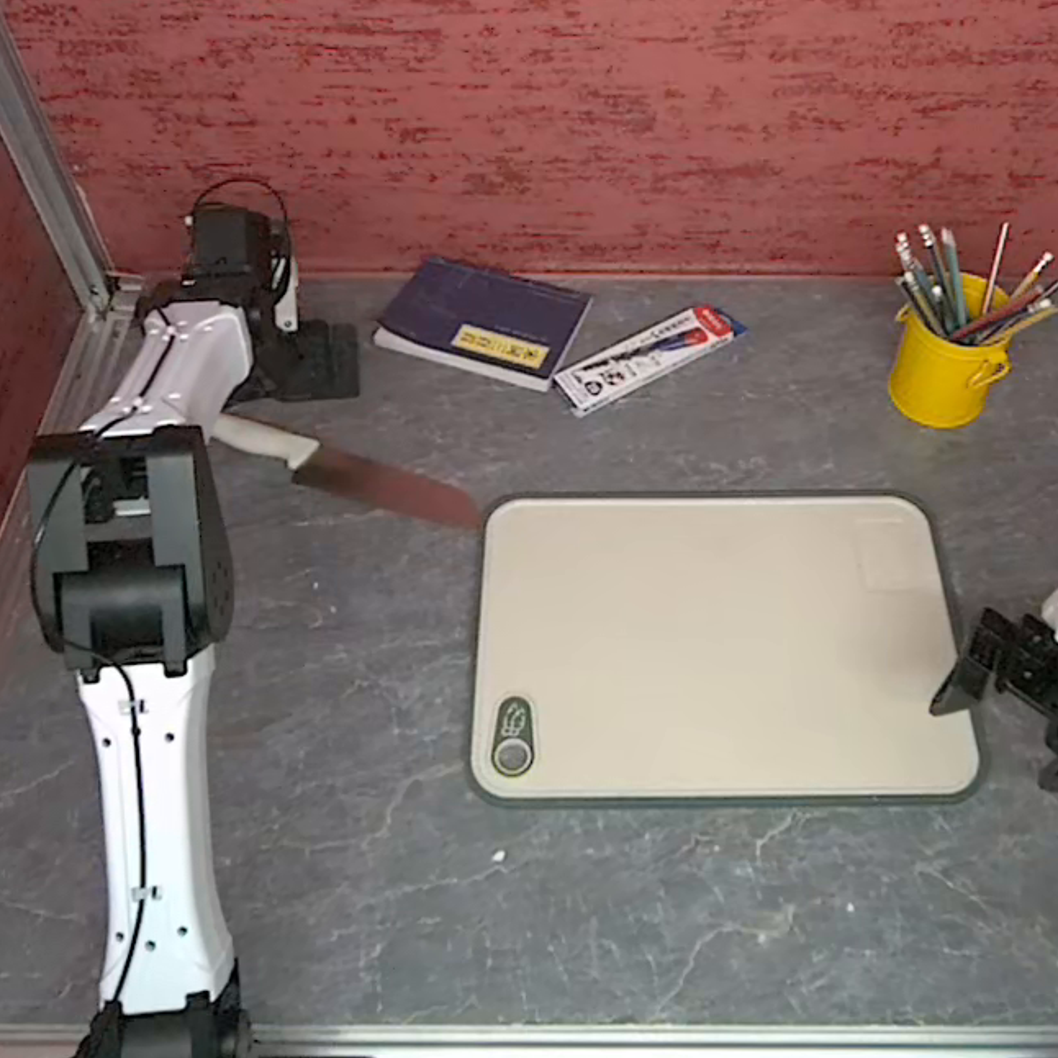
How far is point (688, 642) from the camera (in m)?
0.96
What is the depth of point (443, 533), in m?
1.04
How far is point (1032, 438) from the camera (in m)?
1.11
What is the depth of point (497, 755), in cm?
90.7
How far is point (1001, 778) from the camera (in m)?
0.90
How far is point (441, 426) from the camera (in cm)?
112.0
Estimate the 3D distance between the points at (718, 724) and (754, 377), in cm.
36.6
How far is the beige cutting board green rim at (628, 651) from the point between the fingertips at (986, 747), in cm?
28.2
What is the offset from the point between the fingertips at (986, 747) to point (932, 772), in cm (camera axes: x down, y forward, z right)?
3.3, 4.9, -2.6
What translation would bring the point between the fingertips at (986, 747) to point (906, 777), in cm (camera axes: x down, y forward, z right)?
3.8, 5.2, -4.4
